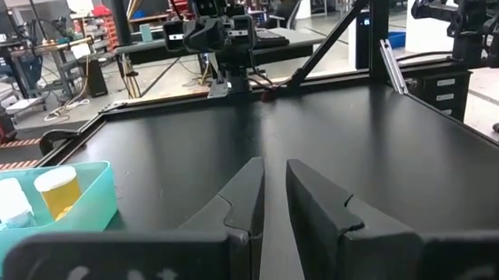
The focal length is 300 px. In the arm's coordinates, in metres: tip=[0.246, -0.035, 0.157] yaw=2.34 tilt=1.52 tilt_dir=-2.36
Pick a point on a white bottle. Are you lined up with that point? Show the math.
White bottle: pixel (10, 200)
Going straight down, the gripper lands: below the image
Gap right in the image ≈ -0.336 m
Gap up in the image ≈ 0.206 m
Image right, in the arm's axes = (cos(yaw), sin(yaw)) = (cos(2.34), sin(2.34)) = (-0.696, 0.718)
Image up, in the arm's axes = (-sin(yaw), cos(yaw)) = (-0.718, -0.696)
Move = gap right * image right + gap up * image up = -0.336 * (-0.696, 0.718) + 0.206 * (-0.718, -0.696) = (0.086, -0.385) m
Target = tip + move = (0.246, -0.035) + (0.086, -0.385) = (0.332, -0.420) m
Distance to move = sqrt(0.086^2 + (-0.385)^2) = 0.394 m
Lined up (within 0.02 m)? 0.394 >= 0.02, so no
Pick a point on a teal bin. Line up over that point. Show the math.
Teal bin: pixel (93, 207)
Going straight down, the gripper lands: below the image
Gap right in the image ≈ -0.213 m
Gap up in the image ≈ 0.178 m
Image right, in the arm's axes = (cos(yaw), sin(yaw)) = (cos(2.34), sin(2.34)) = (-0.696, 0.718)
Image up, in the arm's axes = (-sin(yaw), cos(yaw)) = (-0.718, -0.696)
Move = gap right * image right + gap up * image up = -0.213 * (-0.696, 0.718) + 0.178 * (-0.718, -0.696) = (0.020, -0.277) m
Target = tip + move = (0.246, -0.035) + (0.020, -0.277) = (0.266, -0.312) m
Distance to move = sqrt(0.020^2 + (-0.277)^2) = 0.278 m
Lined up before moving (within 0.02 m)? 0.278 >= 0.02, so no
